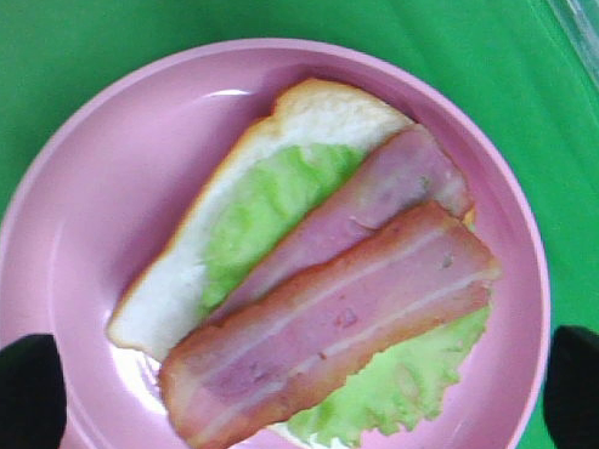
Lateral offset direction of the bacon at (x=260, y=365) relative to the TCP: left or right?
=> left
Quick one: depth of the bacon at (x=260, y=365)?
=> 21.7 cm
